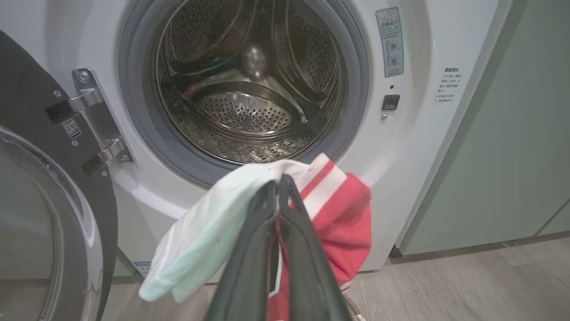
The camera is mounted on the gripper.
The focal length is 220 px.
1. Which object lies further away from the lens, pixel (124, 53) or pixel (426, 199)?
pixel (426, 199)
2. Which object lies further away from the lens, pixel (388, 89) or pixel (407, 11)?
pixel (388, 89)
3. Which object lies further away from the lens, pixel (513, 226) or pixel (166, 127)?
pixel (513, 226)
